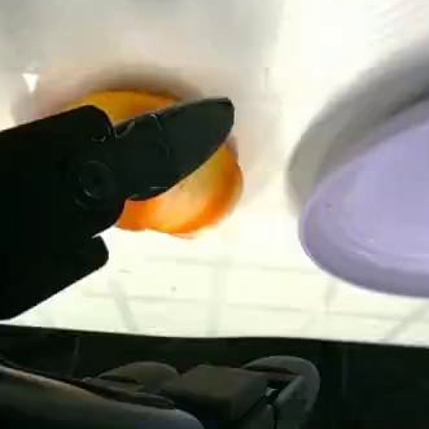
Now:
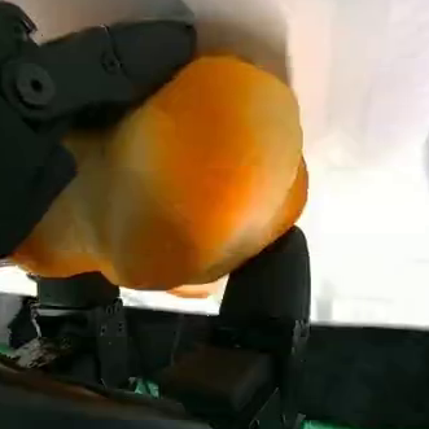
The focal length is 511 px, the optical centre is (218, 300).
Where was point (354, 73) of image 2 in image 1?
[243, 132]
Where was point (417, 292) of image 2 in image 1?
[284, 297]
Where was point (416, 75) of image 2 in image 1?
[276, 137]
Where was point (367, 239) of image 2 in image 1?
[248, 248]
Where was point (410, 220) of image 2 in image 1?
[276, 233]
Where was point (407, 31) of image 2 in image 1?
[271, 113]
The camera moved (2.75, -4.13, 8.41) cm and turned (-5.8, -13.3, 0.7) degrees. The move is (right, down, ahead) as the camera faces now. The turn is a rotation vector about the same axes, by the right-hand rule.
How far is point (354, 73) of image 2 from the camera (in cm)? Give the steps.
Match in image 1: (243, 132)
Lens distortion: small
Without the rotation = (243, 132) rotated by (5.8, 13.3, -0.7) degrees = (367, 63)
Disparity in x = 367 - 354 = 13 px
Pixels from centre = 367 - 218 = 149 px
Depth = (focal length * move right - pixels from centre * move ahead) / disparity = (511 * 2.75 - 149 * 8.41) / 13 = (1405.25 - 1253.09) / 13 = 152.16 / 13 = 11.7 cm
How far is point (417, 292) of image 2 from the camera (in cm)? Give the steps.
Match in image 1: (284, 297)
Lens distortion: small
Without the rotation = (284, 297) rotated by (5.8, 13.3, -0.7) degrees = (411, 241)
Disparity in y = 241 - 292 = -51 px
Pixels from centre = 241 - 300 = -59 px
Depth = (focal length * move down - pixels from centre * move ahead) / disparity = (511 * (-4.13) - (-59) * 8.41) / (-51) = (-2110.43 - (-496.19)) / (-51) = -1614.24 / (-51) = 31.7 cm
